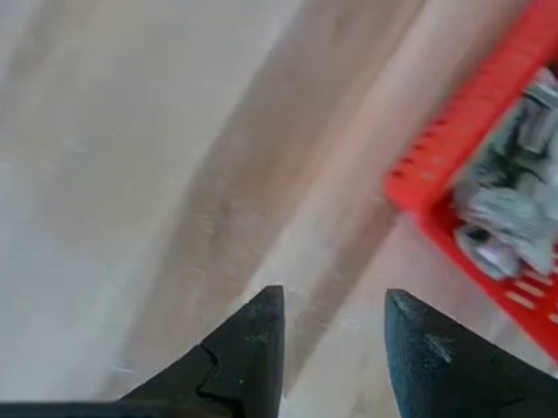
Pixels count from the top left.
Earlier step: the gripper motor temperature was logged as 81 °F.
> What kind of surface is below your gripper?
It is a pale, wood-grained surface.
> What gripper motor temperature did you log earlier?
I logged a gripper motor temperature of 81 °F.
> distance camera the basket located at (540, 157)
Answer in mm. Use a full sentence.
Relative to the camera, the basket located at (540, 157) sits at a depth of 197 mm.
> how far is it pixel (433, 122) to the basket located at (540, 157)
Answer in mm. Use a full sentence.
The basket located at (540, 157) lies at a distance from pixel (433, 122) of about 48 mm.
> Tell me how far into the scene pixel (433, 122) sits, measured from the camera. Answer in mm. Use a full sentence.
Pixel (433, 122) lies at roughly 205 mm from the camera.
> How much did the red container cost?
I can't tell its price from a photo.
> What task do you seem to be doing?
Possibly picking or placing small items
